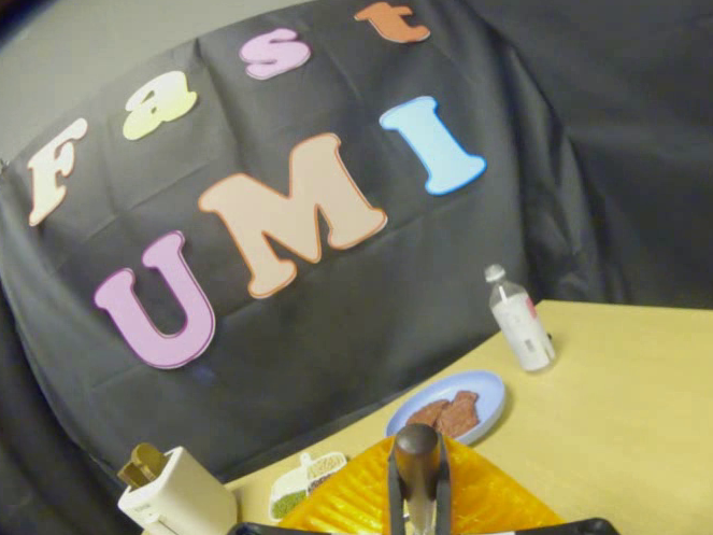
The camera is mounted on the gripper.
(1) Find the depth of the point at x=654, y=478. Tell me briefly.
Solution: 16.7cm or so.
(2) Based on this photo, what's the distance between the cream toaster at x=177, y=505 and the pale wooden table at x=696, y=419? Tell me briefly.
Solution: Approximately 66.0cm.
(3) Compute the depth of the ribbed translucent orange plate at x=362, y=505 in camera coordinates. Tell me briefly.
Solution: About 8.0cm from the camera.
(4) distance from camera to the cream toaster at x=177, y=505? Answer in a sentence.
Solution: The cream toaster at x=177, y=505 sits about 34.0cm away.
(5) How far back from the lens is the pale wooden table at x=696, y=419? Tell me briefly.
Solution: Close to 19.0cm.
